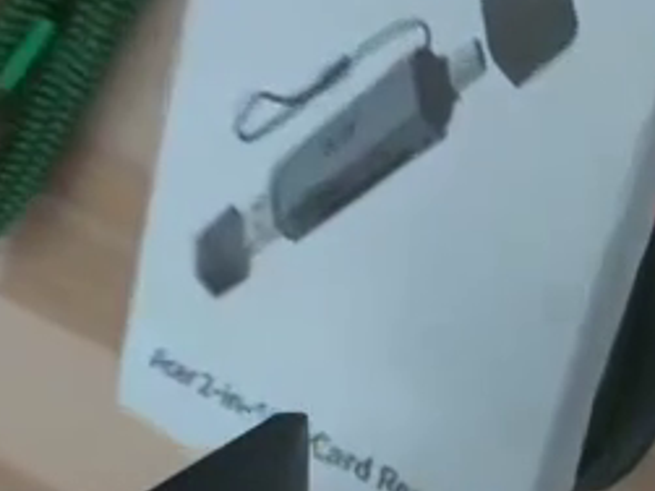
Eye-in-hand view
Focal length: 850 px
Question: What distance is the white card-reader box at (457, 191) from the camera at, in cm?
Answer: About 11.7 centimetres.

Question: Tell me which of the spot at pixel (259, 207) and the spot at pixel (588, 262) is more distant from the lens.
Answer: The spot at pixel (259, 207).

Question: If I drew a straight line from the white card-reader box at (457, 191) to the spot at pixel (259, 207), how long would it be, in cm?
Answer: About 3.1 centimetres.

